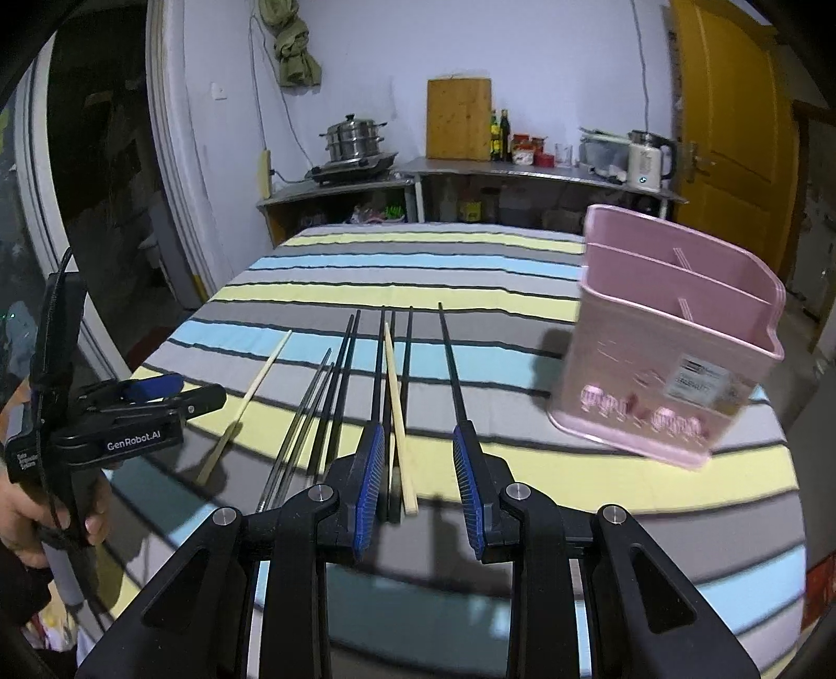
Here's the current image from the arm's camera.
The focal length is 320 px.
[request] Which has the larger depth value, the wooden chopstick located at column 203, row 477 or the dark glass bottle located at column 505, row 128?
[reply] the dark glass bottle
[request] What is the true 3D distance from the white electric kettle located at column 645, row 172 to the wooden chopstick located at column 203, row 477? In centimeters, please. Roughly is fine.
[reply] 142 centimetres
